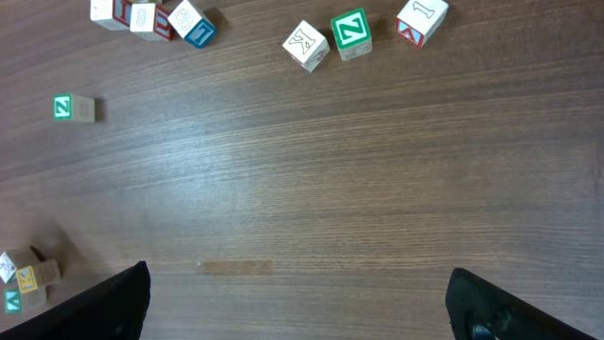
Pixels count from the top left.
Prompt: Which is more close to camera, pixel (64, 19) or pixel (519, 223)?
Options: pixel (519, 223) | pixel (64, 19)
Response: pixel (519, 223)

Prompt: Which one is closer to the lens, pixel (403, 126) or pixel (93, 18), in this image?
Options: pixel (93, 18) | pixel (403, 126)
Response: pixel (403, 126)

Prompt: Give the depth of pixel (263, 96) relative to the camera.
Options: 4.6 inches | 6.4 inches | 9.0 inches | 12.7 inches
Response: 12.7 inches

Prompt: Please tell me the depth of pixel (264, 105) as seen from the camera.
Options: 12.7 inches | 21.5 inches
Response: 12.7 inches

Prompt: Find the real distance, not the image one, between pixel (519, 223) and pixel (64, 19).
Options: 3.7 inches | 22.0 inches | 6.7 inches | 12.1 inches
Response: 22.0 inches

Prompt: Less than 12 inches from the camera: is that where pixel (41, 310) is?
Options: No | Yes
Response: No

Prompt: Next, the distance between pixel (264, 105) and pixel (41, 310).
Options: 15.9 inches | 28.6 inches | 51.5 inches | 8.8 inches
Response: 15.9 inches

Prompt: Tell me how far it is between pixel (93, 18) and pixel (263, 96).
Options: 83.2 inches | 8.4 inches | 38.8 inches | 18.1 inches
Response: 8.4 inches

